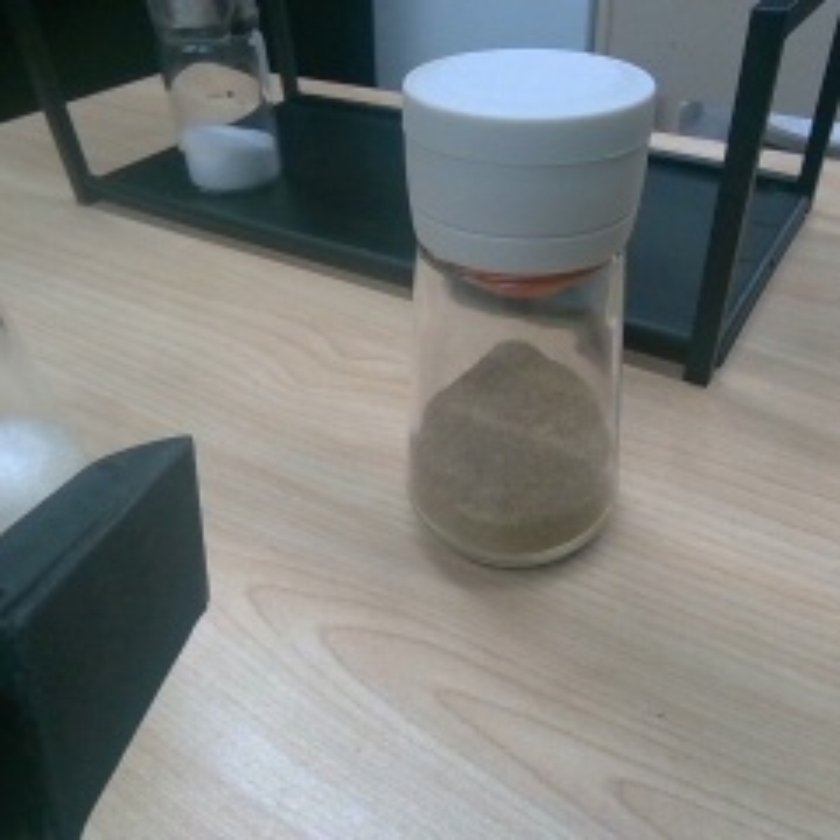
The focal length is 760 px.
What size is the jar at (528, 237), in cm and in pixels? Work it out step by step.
Actual size ≈ 14.7 cm
Opposite edges: (528, 50), (528, 565)
Size in the image = 565 - 50 = 515 px
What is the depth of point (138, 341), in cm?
35.8
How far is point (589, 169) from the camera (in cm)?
16.8
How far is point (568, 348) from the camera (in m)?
0.20
